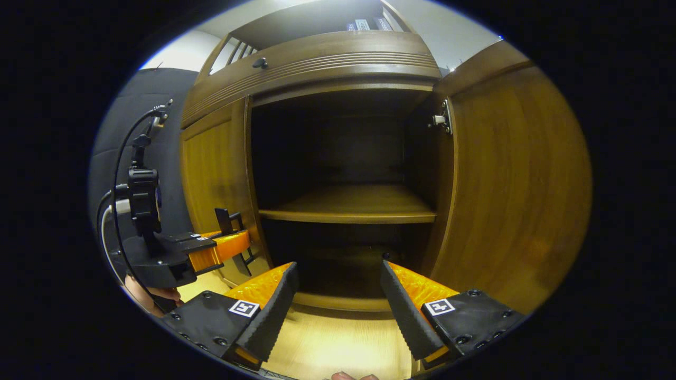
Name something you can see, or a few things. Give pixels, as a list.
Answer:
- wooden shelf (348, 208)
- handle (224, 219)
- pale wooden floor (338, 342)
- cable (115, 174)

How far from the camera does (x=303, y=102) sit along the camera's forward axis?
259 millimetres

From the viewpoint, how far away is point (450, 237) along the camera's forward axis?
185 millimetres

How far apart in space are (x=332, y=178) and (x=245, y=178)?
37.9 centimetres

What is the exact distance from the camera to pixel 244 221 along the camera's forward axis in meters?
0.25

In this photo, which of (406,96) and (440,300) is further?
(406,96)

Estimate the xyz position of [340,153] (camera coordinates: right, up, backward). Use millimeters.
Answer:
(5, 157, -559)

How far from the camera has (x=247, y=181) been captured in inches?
9.01

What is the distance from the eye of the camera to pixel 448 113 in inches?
5.98

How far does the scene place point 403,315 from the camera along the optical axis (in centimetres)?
7.1

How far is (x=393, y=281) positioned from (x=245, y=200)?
0.780 feet

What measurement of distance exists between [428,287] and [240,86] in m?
0.40

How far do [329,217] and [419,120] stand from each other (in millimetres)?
278

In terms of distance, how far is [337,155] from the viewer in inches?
22.15

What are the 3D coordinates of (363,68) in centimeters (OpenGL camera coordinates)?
(3.4, 20.4, -17.6)

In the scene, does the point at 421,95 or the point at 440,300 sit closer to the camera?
the point at 440,300

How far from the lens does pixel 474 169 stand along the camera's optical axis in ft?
0.43

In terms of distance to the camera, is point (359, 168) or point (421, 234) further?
point (359, 168)
